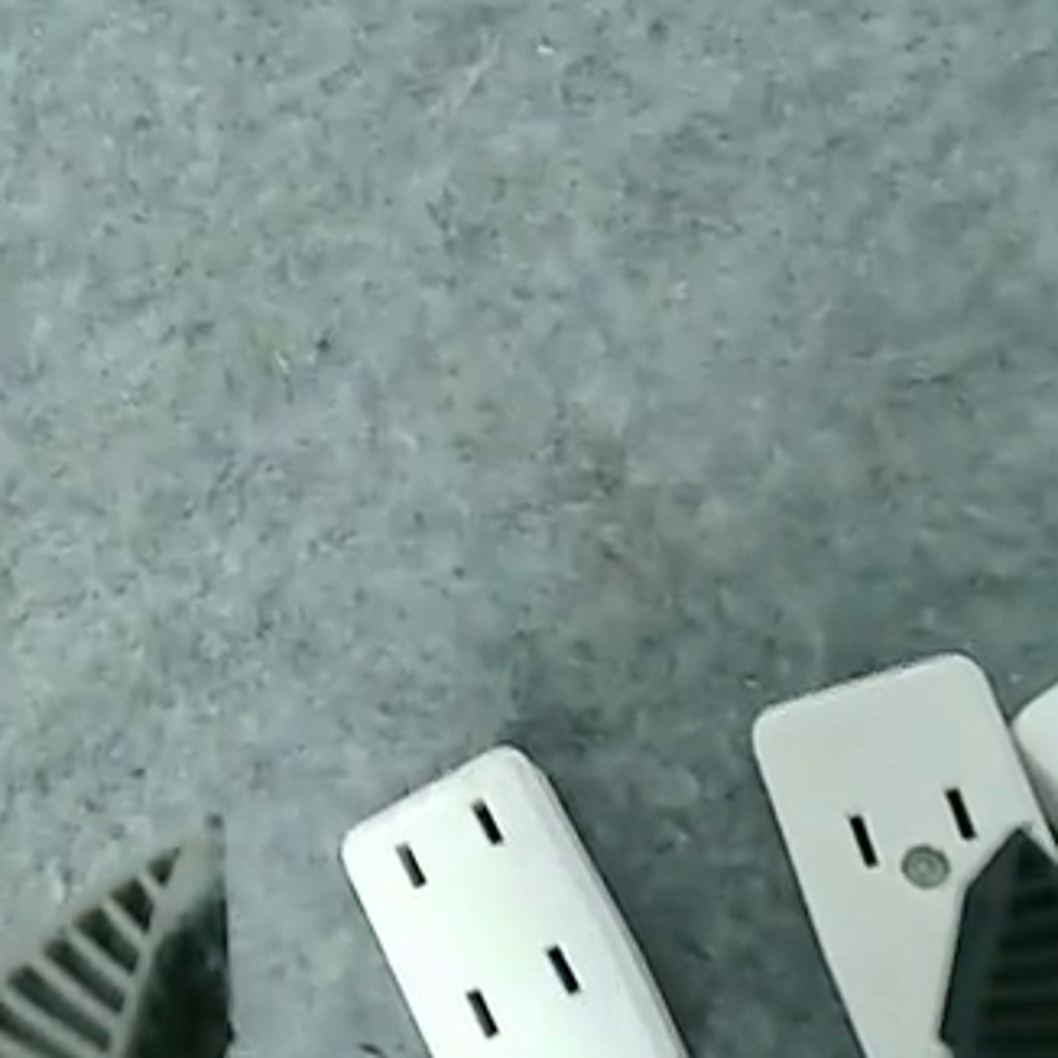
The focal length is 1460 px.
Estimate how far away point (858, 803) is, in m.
0.18
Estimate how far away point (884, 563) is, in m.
0.20
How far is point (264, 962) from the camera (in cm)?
20.9
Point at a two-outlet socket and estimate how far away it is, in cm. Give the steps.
Position in the image: (514, 955)
Opposite edges: (426, 1040), (630, 933)
Span in pixels = √((630 - 426)² + (1040 - 933)²) = 230 px
Real span ≈ 2.9 cm
Distance from the camera = focal length · real span / span in pixels = 1460 · 2.9 / 230 = 18.4 cm
